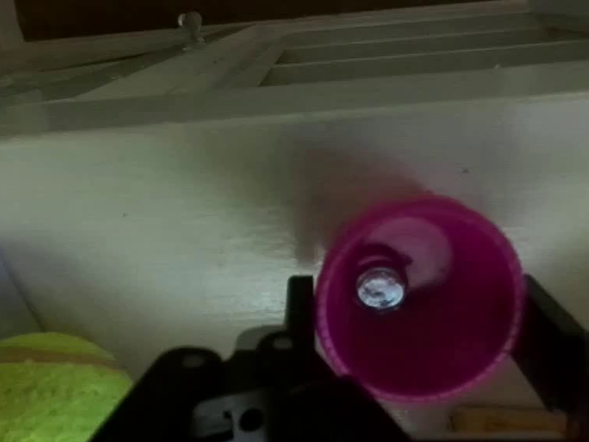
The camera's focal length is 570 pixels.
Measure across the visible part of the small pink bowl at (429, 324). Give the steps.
Real span: about 5.4 cm
Opposite edges: (332, 245), (507, 355)
Apparent span = sqrt((507 - 332)^2 + (355 - 245)^2) = 207 px
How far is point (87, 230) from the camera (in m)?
0.180
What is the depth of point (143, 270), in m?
0.186
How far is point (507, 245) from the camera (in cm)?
14.8
